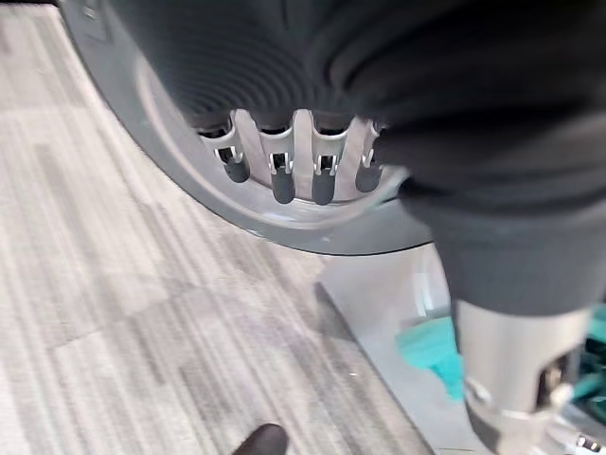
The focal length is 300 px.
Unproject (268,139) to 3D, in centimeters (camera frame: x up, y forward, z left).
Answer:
(5.5, 15.6, 2.1)

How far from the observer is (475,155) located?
0.201 feet

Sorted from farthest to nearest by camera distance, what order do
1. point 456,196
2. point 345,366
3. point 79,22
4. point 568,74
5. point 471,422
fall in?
point 345,366 → point 79,22 → point 471,422 → point 456,196 → point 568,74

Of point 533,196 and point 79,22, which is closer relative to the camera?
point 533,196

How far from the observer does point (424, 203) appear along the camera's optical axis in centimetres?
7.5

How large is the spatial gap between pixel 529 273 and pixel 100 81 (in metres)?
0.315

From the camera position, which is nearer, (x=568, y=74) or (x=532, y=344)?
(x=568, y=74)

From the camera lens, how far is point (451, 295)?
0.288ft

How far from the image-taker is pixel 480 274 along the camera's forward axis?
78 mm

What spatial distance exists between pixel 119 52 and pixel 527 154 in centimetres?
28.3

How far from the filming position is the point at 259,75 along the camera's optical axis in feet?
0.225

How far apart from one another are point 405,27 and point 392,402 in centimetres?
61.8

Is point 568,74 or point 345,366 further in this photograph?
point 345,366

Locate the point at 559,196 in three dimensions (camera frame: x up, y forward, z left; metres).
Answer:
(0.010, 0.060, -0.051)

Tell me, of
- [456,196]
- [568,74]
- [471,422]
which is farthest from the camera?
[471,422]

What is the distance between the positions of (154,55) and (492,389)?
0.132 meters

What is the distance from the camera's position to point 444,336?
41.2 centimetres

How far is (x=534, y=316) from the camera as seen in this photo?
0.079 meters

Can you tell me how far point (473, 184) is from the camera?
65 millimetres

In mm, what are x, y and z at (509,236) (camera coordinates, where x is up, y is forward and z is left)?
(2, 68, -46)

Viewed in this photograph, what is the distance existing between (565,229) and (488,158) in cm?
2.4

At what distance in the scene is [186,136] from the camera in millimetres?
253
